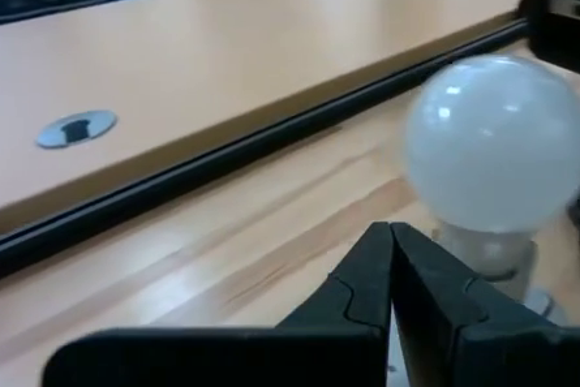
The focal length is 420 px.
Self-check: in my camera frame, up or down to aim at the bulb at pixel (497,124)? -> Up.
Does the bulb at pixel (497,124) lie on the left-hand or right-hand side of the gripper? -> Right.
